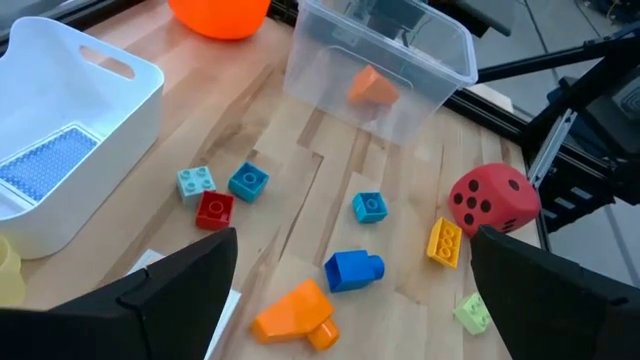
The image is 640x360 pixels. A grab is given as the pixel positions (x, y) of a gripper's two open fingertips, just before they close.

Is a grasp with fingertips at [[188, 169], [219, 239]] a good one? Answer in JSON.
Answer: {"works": true}

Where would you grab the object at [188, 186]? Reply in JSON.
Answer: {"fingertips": [[172, 173], [240, 221]]}

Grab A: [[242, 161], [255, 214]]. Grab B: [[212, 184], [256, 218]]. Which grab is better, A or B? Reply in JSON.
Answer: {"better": "A", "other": "slips"}

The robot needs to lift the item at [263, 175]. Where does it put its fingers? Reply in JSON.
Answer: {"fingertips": [[226, 174], [269, 199]]}

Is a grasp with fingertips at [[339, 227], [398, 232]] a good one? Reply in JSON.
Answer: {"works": false, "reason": "slips"}

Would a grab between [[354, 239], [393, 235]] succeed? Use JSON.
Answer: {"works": false, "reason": "misses"}

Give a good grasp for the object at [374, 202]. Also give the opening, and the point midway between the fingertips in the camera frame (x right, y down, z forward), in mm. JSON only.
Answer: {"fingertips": [[336, 207], [393, 212]], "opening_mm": 81, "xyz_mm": [54, 33, 408]}

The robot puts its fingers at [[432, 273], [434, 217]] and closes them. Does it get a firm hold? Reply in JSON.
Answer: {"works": true}

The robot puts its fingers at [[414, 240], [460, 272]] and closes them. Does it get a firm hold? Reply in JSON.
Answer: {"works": true}

